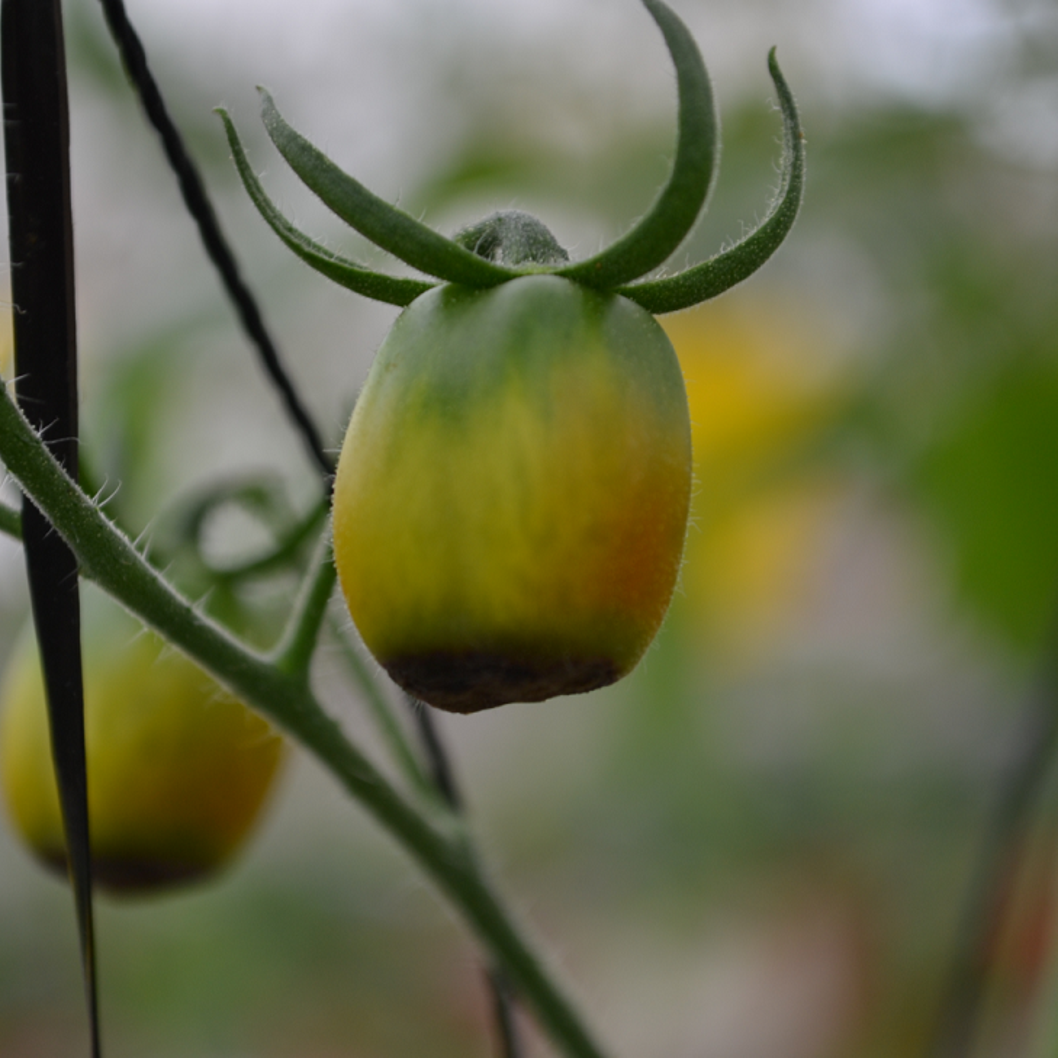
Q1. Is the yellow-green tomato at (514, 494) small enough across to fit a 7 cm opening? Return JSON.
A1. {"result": true}

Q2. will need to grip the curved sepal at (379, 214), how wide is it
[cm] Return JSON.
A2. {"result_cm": 0.3}

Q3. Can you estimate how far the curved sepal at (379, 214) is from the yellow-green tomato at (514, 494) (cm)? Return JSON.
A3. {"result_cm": 2.6}

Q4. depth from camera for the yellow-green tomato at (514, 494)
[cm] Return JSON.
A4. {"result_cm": 16.7}

